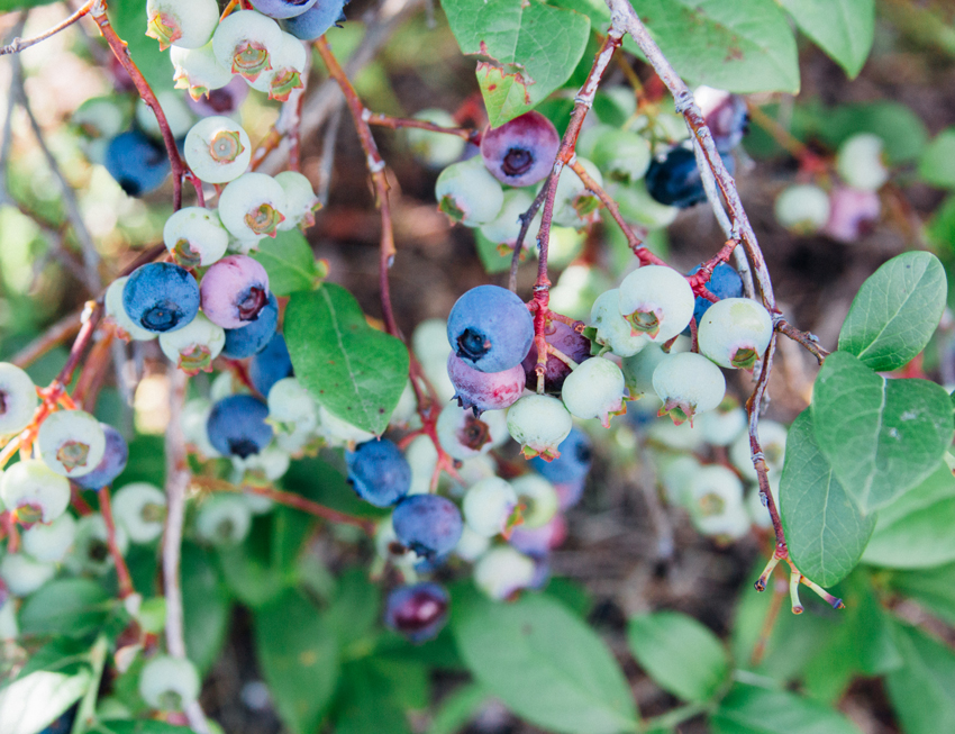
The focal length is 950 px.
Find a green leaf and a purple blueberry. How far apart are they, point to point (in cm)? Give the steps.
Green leaf: pixel (819, 509), depth ≈ 13.8 cm
Purple blueberry: pixel (490, 328), depth ≈ 13.3 cm
Difference across the image ≈ 5.5 cm
Depth difference = 13.8 − 13.3 = 0.5 cm
Distance = √(difference across the image² + depth difference²) = √(5.5² + 0.5²) = 5.5 cm
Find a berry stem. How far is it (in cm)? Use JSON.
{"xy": [114, 544], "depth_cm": 18.4}
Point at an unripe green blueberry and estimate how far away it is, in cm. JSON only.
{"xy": [735, 333], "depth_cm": 13.4}
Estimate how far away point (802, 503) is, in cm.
13.8
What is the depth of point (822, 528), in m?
0.138
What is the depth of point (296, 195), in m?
0.158
